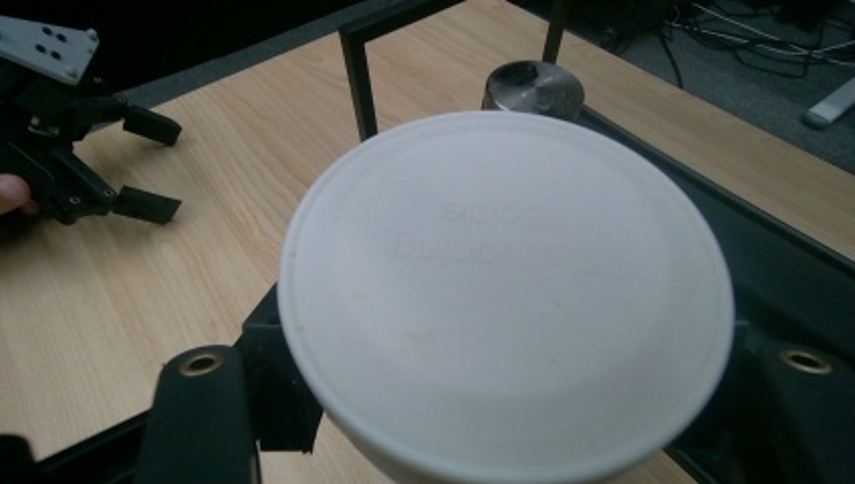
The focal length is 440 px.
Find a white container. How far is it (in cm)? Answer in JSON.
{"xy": [505, 303], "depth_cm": 7.0}
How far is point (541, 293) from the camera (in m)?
0.071
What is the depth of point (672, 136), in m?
0.391
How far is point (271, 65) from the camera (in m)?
0.460
